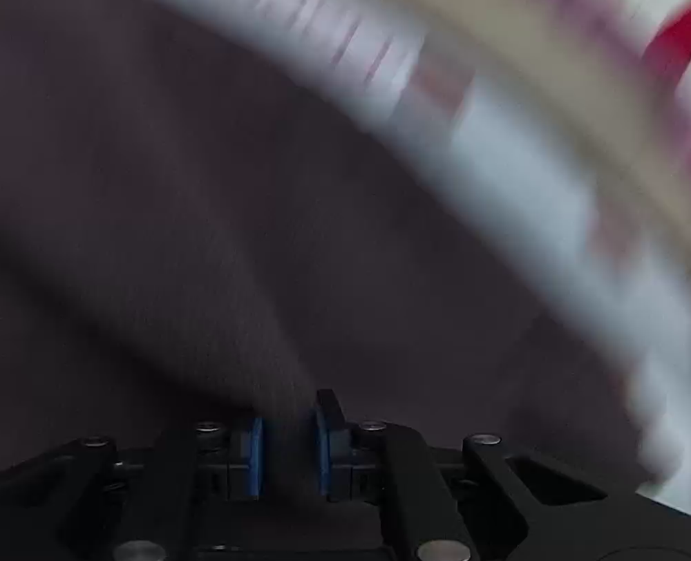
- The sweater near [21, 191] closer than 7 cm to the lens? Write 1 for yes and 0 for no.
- 0
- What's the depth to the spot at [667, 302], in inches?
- about 16.4 in
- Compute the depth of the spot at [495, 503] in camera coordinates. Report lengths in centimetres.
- about 7.5 cm
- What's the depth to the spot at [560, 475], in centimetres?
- about 8.0 cm
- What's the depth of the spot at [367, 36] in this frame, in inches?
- about 13.2 in
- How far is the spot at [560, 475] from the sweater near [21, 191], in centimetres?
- about 16.1 cm
